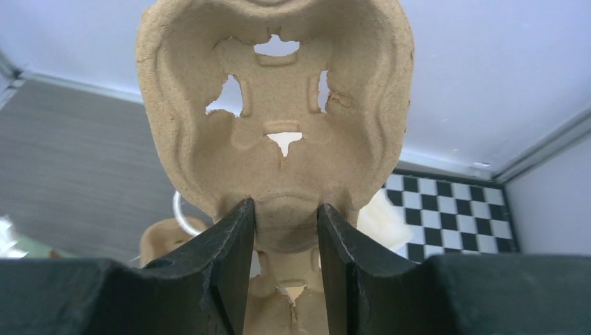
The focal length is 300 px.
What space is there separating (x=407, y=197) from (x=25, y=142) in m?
0.806

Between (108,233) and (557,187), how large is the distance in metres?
0.829

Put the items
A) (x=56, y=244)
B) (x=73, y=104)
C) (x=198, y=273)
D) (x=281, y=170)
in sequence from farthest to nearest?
(x=73, y=104) → (x=56, y=244) → (x=281, y=170) → (x=198, y=273)

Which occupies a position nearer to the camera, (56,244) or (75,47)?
(56,244)

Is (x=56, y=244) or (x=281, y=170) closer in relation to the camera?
(x=281, y=170)

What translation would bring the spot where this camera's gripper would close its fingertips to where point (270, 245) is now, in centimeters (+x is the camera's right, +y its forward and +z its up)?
(-0.8, 0.7, -2.0)

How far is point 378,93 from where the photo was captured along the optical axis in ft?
0.413

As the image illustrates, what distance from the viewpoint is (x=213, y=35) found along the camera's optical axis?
5.10 inches

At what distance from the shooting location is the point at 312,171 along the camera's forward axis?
15.2cm

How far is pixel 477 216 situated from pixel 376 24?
612 millimetres

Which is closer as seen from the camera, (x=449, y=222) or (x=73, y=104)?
(x=449, y=222)

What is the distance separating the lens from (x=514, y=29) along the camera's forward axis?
16.44 inches

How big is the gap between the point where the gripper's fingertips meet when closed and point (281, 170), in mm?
19

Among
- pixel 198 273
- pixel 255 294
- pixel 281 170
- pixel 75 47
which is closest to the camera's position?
pixel 198 273

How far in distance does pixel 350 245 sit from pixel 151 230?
476 mm

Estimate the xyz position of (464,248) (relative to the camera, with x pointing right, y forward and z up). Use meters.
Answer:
(0.328, 0.568, -0.147)

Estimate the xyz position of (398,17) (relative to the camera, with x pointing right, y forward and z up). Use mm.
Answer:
(40, 112, 58)

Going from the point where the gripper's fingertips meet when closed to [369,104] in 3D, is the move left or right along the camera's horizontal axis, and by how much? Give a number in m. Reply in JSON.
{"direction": "right", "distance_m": 0.036}

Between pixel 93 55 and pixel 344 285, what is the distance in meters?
0.769

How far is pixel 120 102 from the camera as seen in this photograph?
698 mm

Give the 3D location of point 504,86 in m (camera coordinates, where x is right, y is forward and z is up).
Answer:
(0.353, 0.496, 0.142)

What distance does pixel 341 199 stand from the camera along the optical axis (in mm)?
146

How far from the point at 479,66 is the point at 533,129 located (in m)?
0.196

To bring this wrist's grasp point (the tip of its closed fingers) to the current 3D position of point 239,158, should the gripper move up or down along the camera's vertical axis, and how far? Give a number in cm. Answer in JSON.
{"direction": "up", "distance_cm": 2.5}

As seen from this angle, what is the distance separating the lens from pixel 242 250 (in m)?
0.108

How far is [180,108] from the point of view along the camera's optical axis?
4.82 inches

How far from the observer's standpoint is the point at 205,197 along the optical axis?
14.0 cm
